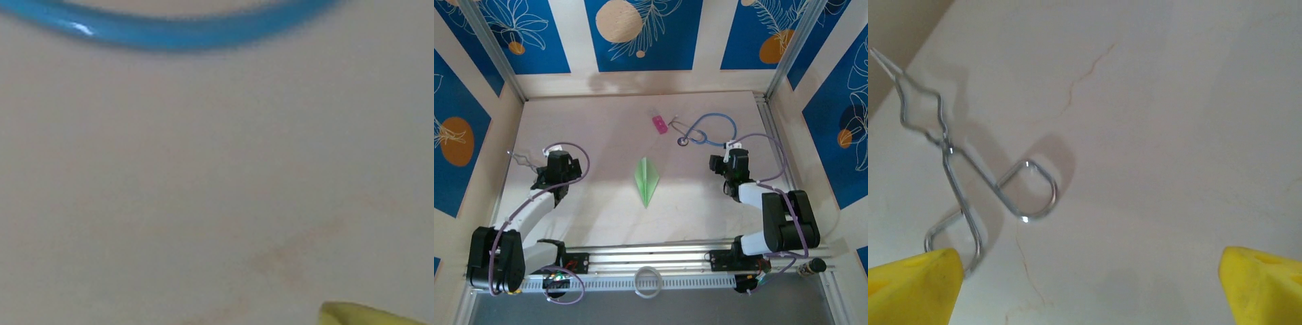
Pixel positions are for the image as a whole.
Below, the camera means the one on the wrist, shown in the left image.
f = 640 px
nearer the camera, the surface at (154, 306) or the blue stethoscope at (164, 29): the surface at (154, 306)
the blue stethoscope at (164, 29) ↔ the surface at (36, 39) distance: 4cm
deeper of the surface at (285, 113) and the surface at (60, 319): the surface at (285, 113)
the surface at (89, 240) or the surface at (36, 39) farther away: the surface at (36, 39)
the surface at (60, 319) / the surface at (154, 306) distance: 2cm
the surface at (20, 20) z-depth: 19cm
depth at the surface at (227, 146): 17cm
